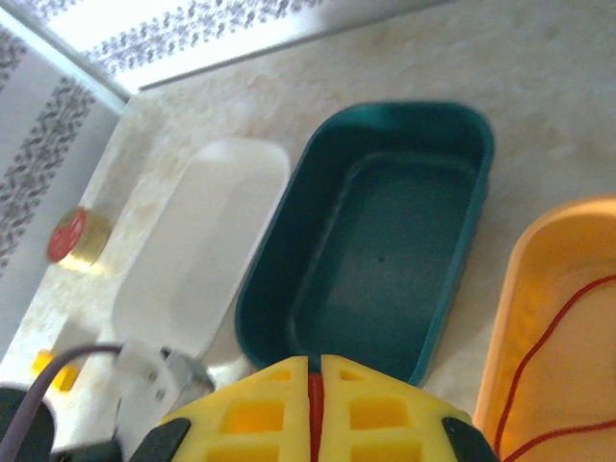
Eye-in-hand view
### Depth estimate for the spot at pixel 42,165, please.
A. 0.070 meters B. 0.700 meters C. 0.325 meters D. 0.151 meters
B

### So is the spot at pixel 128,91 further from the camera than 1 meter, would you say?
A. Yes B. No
B

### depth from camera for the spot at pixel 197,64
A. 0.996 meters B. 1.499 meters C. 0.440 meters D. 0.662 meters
D

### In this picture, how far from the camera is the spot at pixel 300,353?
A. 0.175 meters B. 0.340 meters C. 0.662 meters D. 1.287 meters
B

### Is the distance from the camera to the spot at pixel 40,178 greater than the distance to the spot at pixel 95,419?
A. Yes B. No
A

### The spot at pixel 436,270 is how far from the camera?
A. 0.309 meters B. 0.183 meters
A

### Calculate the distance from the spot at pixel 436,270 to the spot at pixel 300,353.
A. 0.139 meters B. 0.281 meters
A

